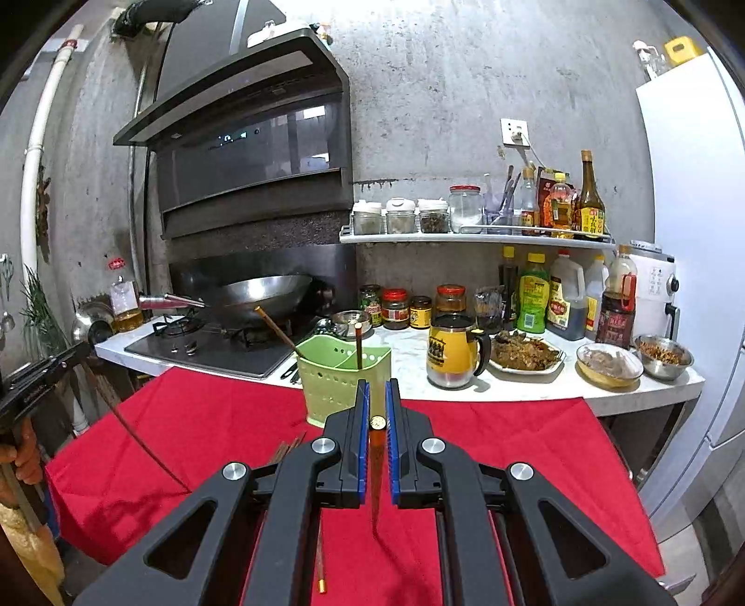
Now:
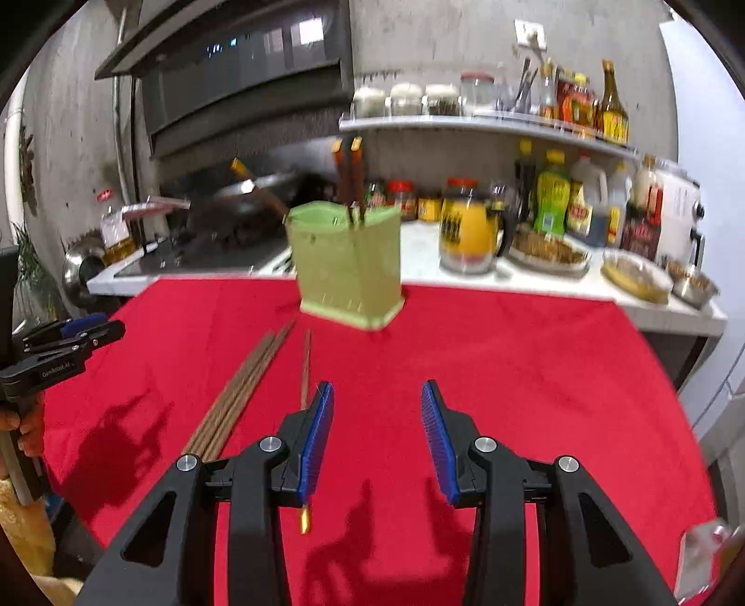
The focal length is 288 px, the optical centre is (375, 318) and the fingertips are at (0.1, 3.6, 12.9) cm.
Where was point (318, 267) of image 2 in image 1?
[323, 395]
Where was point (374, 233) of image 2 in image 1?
[370, 373]
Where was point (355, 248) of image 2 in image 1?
[355, 385]
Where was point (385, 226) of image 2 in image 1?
[379, 366]
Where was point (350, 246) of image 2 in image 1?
[352, 384]
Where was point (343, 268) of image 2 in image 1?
[345, 398]
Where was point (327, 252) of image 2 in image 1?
[332, 385]
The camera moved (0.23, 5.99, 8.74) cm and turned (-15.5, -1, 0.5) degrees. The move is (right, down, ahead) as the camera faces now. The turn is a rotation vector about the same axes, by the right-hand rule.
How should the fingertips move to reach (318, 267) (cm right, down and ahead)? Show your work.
Same point in image 1: (323, 395)
Lens distortion: small
Corrected for the turn = (323, 395) rotated by (15.5, 1, -0.5) degrees = (330, 316)
Shift in y = 316 - 267 = 49 px
Pixels from centre = 316 - 318 = -2 px
Depth = (focal length · move down - pixels from centre · move ahead) / shift = (288 · 5.99 - (-2) · 8.74) / 49 = (1725.12 - (-17.48)) / 49 = 1742.6 / 49 = 35.6 cm
Right of the camera ≈ -7.3 cm
Down from the camera ≈ -6.5 cm
From the fingertips = (right, down, depth) - fingertips = (-7.3, -6.5, 35.6) - (0.1, 3.6, 12.9) = (-7.4, -10.1, 22.7) cm
Between the fingers? no
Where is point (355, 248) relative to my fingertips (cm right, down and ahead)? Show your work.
Same point in image 1: (355, 385)
Lens distortion: small
Corrected for the turn = (355, 385) rotated by (15.5, 1, -0.5) degrees = (361, 306)
Shift in y = 306 - 248 = 58 px
Pixels from centre = 306 - 318 = -12 px
Depth = (focal length · move down - pixels from centre · move ahead) / shift = (288 · 5.99 - (-12) · 8.74) / 58 = (1725.12 - (-104.88)) / 58 = 1830 / 58 = 31.6 cm
Right of the camera ≈ -2.3 cm
Down from the camera ≈ -7.9 cm
From the fingertips = (right, down, depth) - fingertips = (-2.3, -7.9, 31.6) - (0.1, 3.6, 12.9) = (-2.4, -11.5, 18.7) cm
Between the fingers? no
